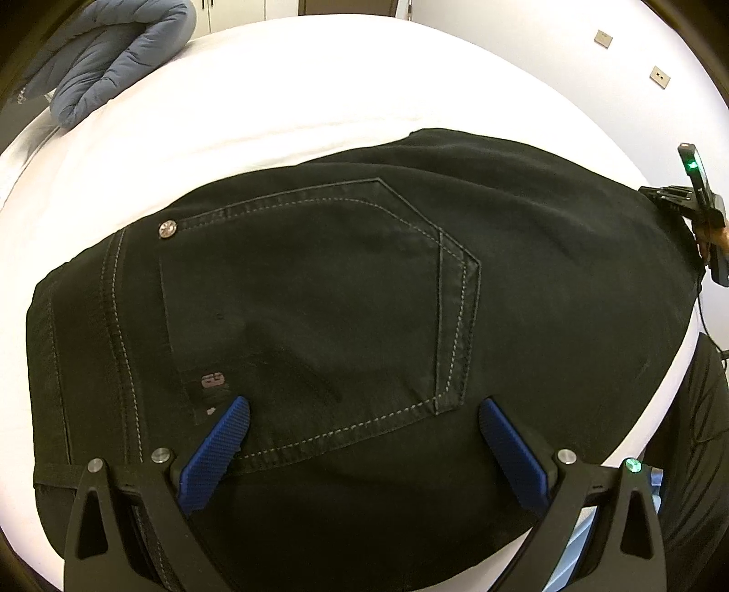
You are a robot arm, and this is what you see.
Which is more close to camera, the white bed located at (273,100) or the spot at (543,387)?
the spot at (543,387)
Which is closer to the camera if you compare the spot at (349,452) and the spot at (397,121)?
the spot at (349,452)
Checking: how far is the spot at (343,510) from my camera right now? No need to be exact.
about 0.09 m
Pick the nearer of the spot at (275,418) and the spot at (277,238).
the spot at (275,418)
